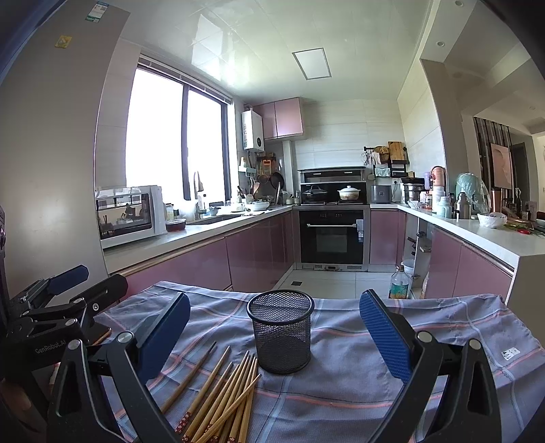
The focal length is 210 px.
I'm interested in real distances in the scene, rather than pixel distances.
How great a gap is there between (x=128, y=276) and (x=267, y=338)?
612 mm

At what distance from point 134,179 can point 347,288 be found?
211.8 centimetres

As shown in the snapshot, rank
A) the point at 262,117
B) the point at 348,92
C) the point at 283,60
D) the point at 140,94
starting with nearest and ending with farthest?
the point at 140,94, the point at 283,60, the point at 348,92, the point at 262,117

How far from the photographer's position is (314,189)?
2.522 m

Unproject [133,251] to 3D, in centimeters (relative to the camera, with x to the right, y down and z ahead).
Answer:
(-52.8, 5.8, 65.8)

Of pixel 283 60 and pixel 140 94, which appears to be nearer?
pixel 140 94

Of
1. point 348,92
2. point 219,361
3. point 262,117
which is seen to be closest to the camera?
point 219,361

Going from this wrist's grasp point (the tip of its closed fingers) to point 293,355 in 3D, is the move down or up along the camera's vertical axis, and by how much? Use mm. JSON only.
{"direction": "down", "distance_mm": 123}

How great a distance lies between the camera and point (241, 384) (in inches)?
8.78

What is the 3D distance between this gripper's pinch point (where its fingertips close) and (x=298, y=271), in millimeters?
2458

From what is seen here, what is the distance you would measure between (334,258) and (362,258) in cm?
33.5

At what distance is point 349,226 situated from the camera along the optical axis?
225.9 cm

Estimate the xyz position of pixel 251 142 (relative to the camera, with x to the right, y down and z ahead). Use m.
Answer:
(-0.283, -1.176, 2.448)

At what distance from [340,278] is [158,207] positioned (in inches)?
76.72

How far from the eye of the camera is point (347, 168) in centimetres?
255.1

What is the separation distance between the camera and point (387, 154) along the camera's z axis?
233.0cm

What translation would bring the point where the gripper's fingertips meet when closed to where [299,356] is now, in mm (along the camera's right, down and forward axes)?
(33, 129, 121)

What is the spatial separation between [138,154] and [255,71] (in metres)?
1.470

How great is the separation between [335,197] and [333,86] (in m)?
1.465

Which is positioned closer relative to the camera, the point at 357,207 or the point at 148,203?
the point at 148,203

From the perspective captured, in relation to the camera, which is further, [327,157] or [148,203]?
[327,157]

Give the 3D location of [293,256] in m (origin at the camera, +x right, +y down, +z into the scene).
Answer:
(0.247, 0.257, 2.585)

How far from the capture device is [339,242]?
2354 mm

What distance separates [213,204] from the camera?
87.59 inches

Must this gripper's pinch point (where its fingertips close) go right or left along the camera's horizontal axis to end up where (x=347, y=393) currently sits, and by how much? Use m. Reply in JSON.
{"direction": "right", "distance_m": 0.091}

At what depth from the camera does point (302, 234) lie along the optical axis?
2.486 metres

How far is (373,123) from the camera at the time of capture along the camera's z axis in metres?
2.346
